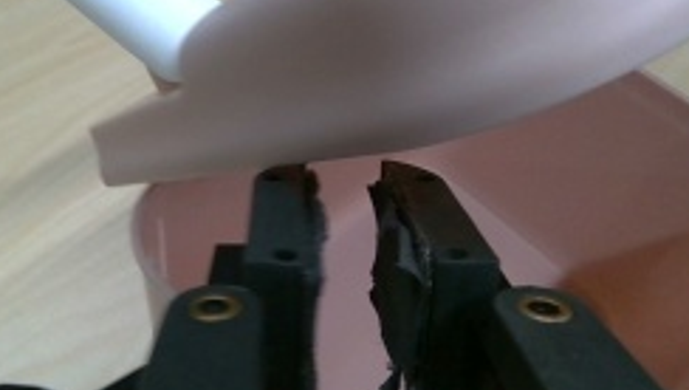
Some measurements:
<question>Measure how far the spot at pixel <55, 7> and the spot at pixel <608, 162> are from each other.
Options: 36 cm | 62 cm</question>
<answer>36 cm</answer>
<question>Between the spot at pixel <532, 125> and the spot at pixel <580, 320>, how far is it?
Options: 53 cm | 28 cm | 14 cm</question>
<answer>28 cm</answer>
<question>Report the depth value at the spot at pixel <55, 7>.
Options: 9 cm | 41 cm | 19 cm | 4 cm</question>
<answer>41 cm</answer>
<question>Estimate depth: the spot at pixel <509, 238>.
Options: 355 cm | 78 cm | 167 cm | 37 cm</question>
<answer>37 cm</answer>
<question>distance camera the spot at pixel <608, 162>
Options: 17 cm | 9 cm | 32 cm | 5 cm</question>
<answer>32 cm</answer>
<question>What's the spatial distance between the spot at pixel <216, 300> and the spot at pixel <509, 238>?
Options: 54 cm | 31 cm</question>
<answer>31 cm</answer>
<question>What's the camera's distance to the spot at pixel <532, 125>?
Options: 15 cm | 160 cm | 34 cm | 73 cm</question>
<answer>34 cm</answer>
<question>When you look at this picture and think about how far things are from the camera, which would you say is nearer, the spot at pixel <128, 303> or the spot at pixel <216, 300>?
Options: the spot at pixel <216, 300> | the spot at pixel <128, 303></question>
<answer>the spot at pixel <216, 300></answer>
